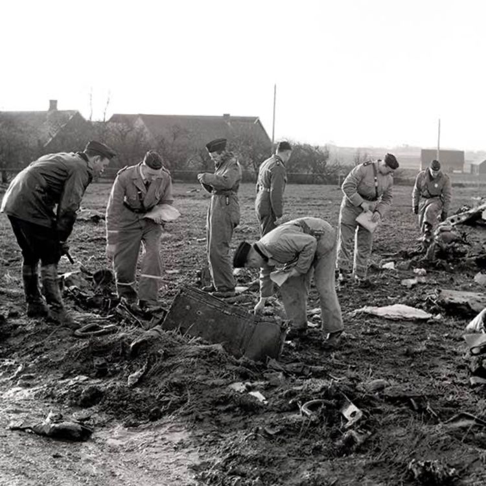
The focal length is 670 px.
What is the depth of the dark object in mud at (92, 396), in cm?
547.3
